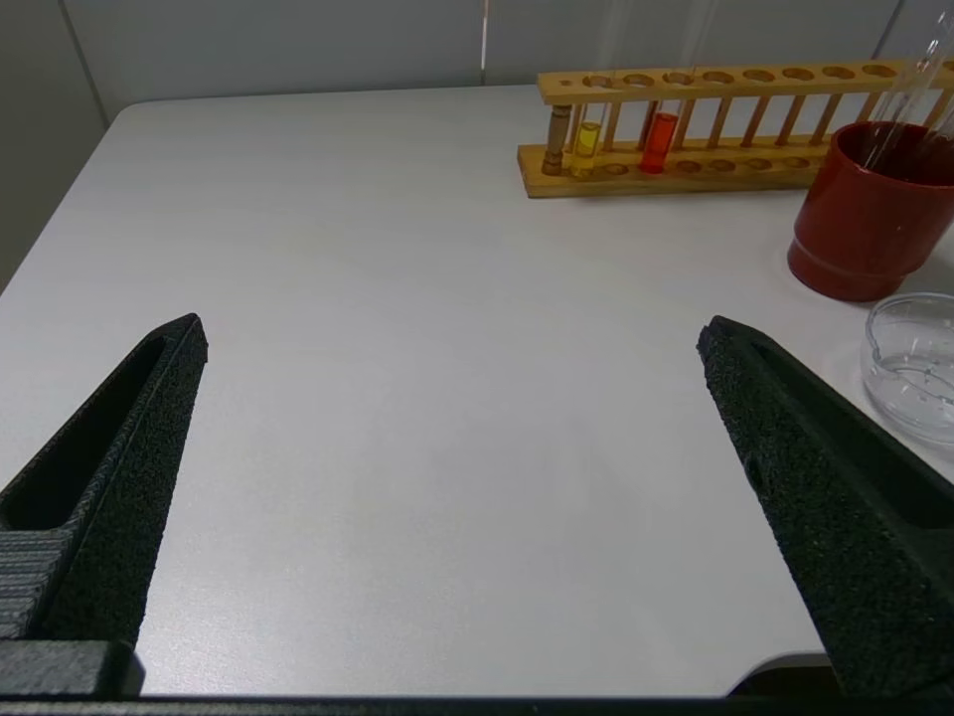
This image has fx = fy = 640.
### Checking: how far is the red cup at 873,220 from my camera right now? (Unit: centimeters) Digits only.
37.3

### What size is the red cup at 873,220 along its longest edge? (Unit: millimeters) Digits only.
116

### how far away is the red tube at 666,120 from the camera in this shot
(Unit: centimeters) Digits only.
49.4

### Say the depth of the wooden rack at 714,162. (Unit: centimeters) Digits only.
51.2

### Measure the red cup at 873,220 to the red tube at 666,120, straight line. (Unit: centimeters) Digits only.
17.4

